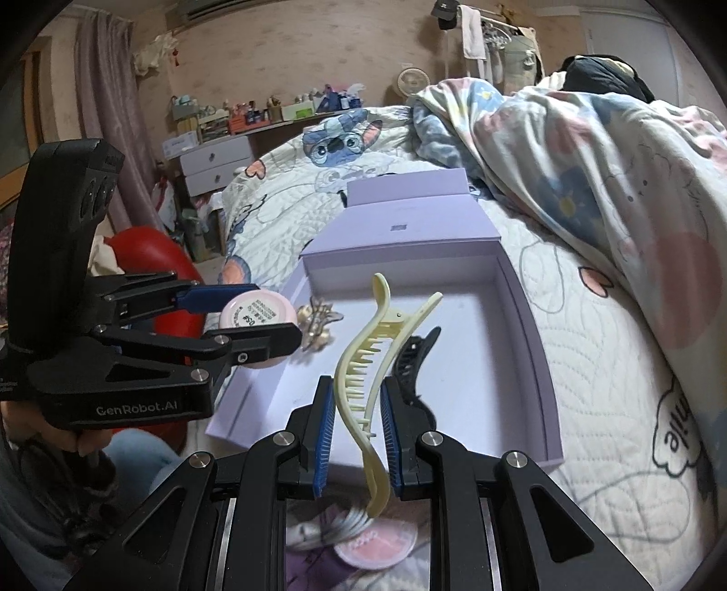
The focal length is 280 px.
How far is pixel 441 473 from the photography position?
0.197 ft

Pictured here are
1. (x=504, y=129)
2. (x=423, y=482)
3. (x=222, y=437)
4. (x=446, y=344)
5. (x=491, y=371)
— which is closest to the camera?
(x=423, y=482)

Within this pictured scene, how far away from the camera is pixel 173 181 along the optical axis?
49.13 inches

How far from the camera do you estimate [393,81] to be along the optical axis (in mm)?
1429

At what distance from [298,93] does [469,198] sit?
65.97 inches

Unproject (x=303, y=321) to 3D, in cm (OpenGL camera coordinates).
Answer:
(-5.4, -1.1, -27.3)

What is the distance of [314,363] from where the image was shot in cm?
26.1

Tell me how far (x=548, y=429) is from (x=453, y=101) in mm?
791

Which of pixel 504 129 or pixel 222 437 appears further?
pixel 504 129

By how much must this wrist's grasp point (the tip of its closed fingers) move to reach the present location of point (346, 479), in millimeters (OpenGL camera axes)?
(-8, -65, -16)

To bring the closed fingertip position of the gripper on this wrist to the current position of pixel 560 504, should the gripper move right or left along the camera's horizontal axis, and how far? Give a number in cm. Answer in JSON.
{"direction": "right", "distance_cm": 4.9}

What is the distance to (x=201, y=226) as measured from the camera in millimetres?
1375

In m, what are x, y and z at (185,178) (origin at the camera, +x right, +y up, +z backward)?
(-0.941, 0.714, -1.186)

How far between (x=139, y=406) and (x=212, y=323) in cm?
26.6

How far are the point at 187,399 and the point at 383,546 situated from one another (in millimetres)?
145

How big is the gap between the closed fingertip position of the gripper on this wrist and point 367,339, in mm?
23

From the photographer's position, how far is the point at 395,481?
65mm

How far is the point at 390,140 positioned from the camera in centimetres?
70.5

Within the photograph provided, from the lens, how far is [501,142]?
41.3 centimetres

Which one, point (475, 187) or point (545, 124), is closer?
point (545, 124)

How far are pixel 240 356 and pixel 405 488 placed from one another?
9.2 cm

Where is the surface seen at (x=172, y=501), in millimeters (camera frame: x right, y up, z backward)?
(-46, -47, -45)

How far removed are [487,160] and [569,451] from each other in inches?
20.72

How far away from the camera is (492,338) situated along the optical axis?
0.763 feet

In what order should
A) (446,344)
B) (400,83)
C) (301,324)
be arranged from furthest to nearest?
(400,83) → (301,324) → (446,344)

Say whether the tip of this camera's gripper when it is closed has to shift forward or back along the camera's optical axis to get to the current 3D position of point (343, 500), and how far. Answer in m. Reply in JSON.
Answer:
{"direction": "forward", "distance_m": 0.024}
